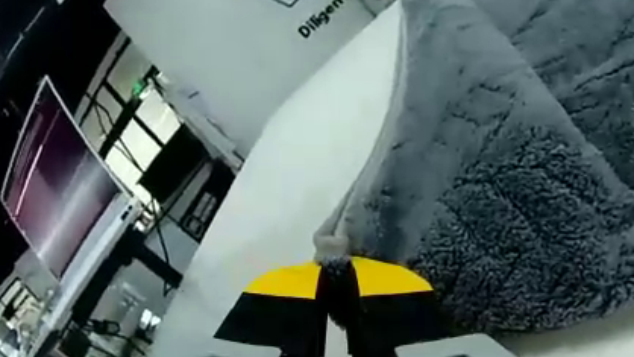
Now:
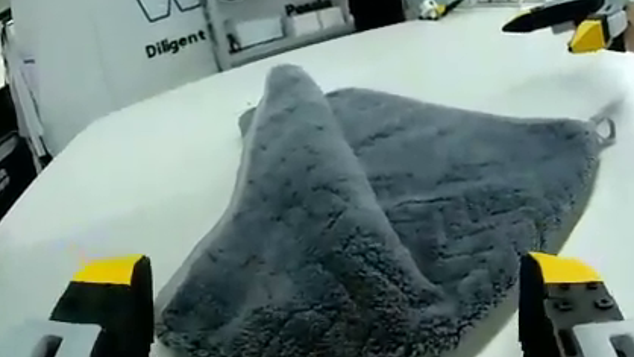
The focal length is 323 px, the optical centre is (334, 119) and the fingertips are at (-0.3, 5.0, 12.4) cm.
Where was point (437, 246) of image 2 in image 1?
[633, 131]
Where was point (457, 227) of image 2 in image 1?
out of view
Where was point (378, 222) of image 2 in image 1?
[556, 117]
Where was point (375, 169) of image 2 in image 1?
[542, 53]
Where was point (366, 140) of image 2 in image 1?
[524, 25]
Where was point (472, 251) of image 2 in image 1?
out of view
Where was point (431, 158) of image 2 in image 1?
[597, 18]
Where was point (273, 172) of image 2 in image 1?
[429, 92]
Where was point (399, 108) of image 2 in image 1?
out of view
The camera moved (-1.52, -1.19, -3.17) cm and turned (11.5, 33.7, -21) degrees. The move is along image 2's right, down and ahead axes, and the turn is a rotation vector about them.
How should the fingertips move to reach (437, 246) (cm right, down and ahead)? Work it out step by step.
In image 1: (633, 131)
Lens distortion: too large to triangulate
Depth ≈ 14.5 cm
Right of the camera ≈ 5.1 cm
Down from the camera ≈ 6.3 cm
From the fingertips = (right, down, depth) - fingertips = (5.1, 6.3, 14.5) - (-0.3, 5.0, 12.4) = (5.4, 1.3, 2.1) cm
Would the fingertips close on that exact spot? no
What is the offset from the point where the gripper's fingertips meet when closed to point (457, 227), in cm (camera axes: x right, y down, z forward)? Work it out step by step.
In image 1: out of view, so can't triangulate
Depth ≈ 15.4 cm
Right of the camera ≈ 6.5 cm
Down from the camera ≈ 5.6 cm
From the fingertips = (right, down, depth) - fingertips = (6.5, 5.6, 15.4) - (-0.3, 5.0, 12.4) = (6.8, 0.6, 3.0) cm
Would the fingertips close on that exact spot? no
